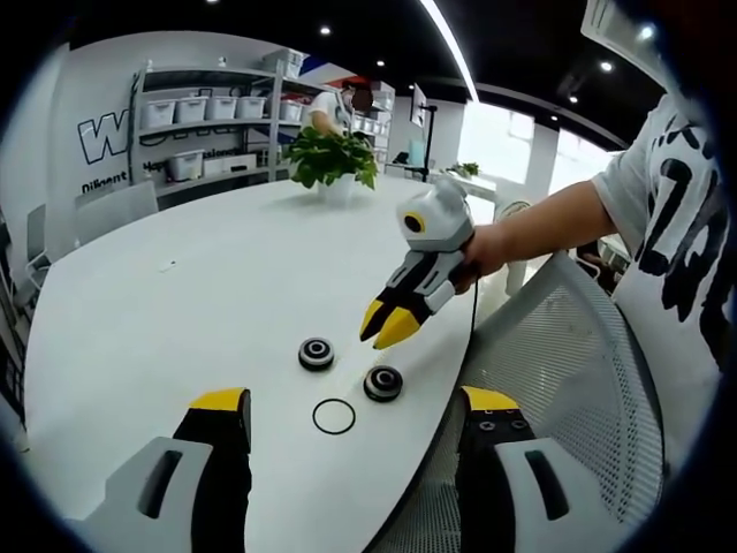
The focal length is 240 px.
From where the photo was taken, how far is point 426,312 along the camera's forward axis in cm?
23.4

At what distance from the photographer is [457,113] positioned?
4.171 meters

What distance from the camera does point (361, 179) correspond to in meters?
0.830

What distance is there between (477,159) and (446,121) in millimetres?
1114

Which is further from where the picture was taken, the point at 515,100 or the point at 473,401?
the point at 515,100

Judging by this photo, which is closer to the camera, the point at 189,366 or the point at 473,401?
the point at 473,401

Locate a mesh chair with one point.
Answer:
[552,368]

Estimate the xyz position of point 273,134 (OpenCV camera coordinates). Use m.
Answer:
(-0.911, -1.504, 2.093)

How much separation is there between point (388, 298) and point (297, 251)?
32.4 centimetres

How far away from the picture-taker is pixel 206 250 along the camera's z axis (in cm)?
49.9

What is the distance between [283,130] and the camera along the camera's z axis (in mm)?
2654

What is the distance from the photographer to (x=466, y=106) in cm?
399.8

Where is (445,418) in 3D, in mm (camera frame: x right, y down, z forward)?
(102, 170, 250)

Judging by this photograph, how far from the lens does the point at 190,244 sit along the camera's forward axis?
51.7 centimetres

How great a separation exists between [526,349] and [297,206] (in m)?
0.823

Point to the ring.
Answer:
[334,417]

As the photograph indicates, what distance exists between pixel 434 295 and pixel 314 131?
2.788 feet

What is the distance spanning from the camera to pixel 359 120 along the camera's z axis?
3274mm

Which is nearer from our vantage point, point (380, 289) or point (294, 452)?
point (294, 452)

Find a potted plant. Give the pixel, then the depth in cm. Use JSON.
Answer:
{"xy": [334, 154], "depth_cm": 78.2}
